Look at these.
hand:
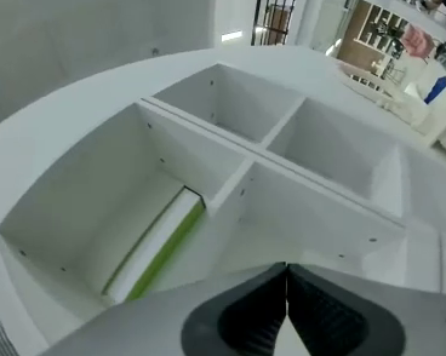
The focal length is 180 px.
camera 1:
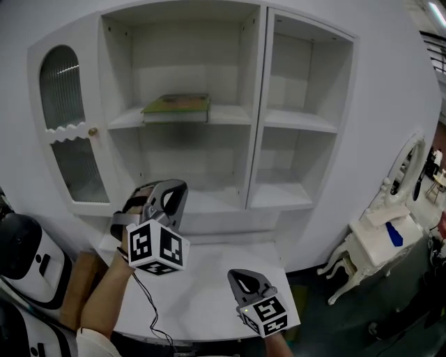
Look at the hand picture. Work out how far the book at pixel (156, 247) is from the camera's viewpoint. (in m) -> about 0.204 metres
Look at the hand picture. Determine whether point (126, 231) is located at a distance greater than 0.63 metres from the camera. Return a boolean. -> false
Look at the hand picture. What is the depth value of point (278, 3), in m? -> about 2.961 metres
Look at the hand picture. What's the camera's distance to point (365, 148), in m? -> about 0.412 metres
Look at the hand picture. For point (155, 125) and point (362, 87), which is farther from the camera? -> point (362, 87)
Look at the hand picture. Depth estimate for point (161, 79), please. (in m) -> about 1.000 metres
